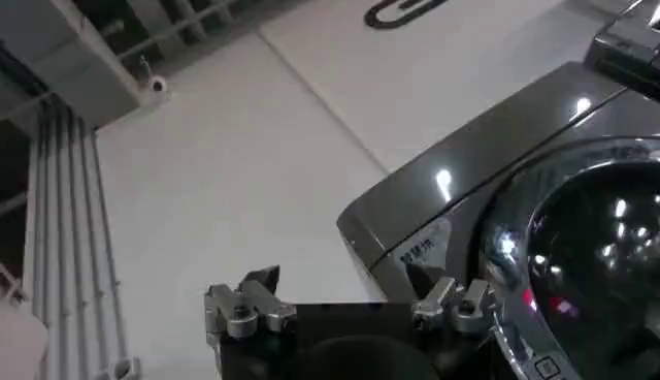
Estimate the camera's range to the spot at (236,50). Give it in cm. About 255.7 centimeters
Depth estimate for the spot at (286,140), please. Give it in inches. About 74.9 inches
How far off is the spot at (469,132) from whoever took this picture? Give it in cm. About 70.8 centimeters
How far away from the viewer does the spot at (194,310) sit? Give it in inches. About 57.0 inches
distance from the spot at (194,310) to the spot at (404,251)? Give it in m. About 1.175 meters
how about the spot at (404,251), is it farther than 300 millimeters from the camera Yes
